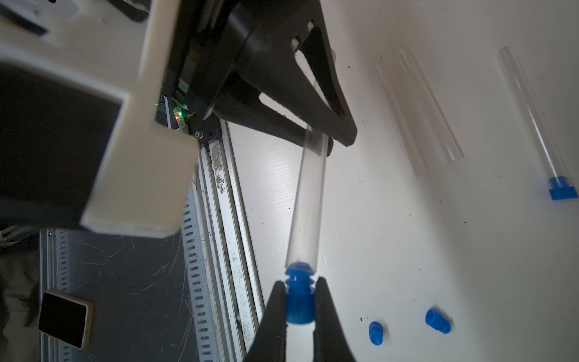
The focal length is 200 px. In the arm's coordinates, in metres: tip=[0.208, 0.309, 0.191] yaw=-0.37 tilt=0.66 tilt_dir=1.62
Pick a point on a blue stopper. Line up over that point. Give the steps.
Blue stopper: pixel (300, 305)
Going straight down, the gripper lands at: (295, 293)
Gap right in the image ≈ 0.005 m
Gap up in the image ≈ 0.000 m
Image right, in the arm's axes = (cos(yaw), sin(yaw)) = (cos(-0.37), sin(-0.37)) = (0.932, -0.362)
Image up, in the arm's axes = (-sin(yaw), cos(yaw)) = (0.362, 0.932)
Move = gap right * image right + gap up * image up = 0.005 * (0.932, -0.362) + 0.000 * (0.362, 0.932) = (0.005, -0.002) m
Goal = tip + move = (0.208, 0.309) + (0.005, -0.002) = (0.213, 0.307) m
Distance to move = sqrt(0.005^2 + (-0.002)^2) = 0.005 m
Lined up before moving (within 0.02 m)? 0.005 < 0.02, so yes
